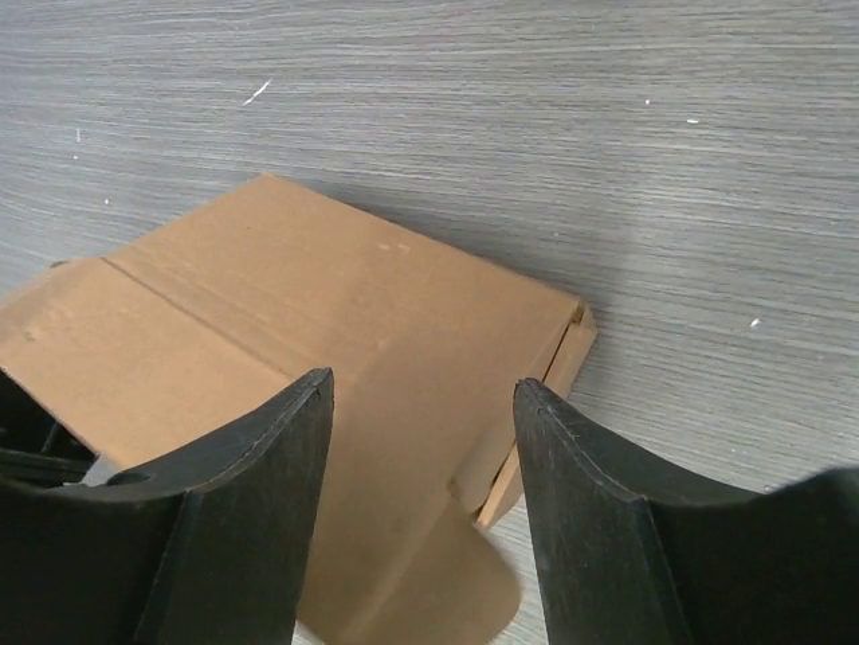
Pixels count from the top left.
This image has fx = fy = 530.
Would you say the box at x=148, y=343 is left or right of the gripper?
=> left
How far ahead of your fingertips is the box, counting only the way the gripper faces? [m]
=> 0.028 meters
